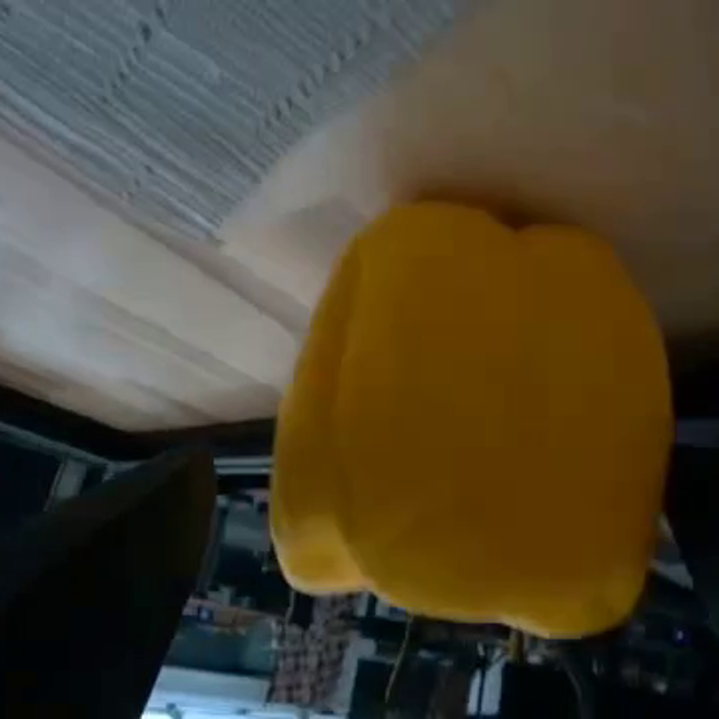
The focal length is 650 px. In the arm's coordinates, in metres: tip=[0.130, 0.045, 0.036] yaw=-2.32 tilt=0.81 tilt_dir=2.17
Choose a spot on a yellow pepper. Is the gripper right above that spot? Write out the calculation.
Yellow pepper: at (470, 422)
Where the gripper would land: (453, 479)
Offset right in the image: about 0.001 m
Offset up in the image: about 0.009 m
Image right, in the arm's axes = (cos(yaw), sin(yaw)) = (cos(-2.32), sin(-2.32)) = (-0.681, -0.732)
Image up, in the arm's axes = (-sin(yaw), cos(yaw)) = (0.732, -0.681)
Move = offset right * image right + offset up * image up = 0.001 * (-0.681, -0.732) + 0.009 * (0.732, -0.681) = (0.006, -0.007) m
Target = tip + move = (0.130, 0.045) + (0.006, -0.007) = (0.136, 0.038) m
Length of the move = sqrt(0.006^2 + (-0.007)^2) = 0.009 m
Lined up (within 0.02 m)? 0.009 < 0.02, so yes
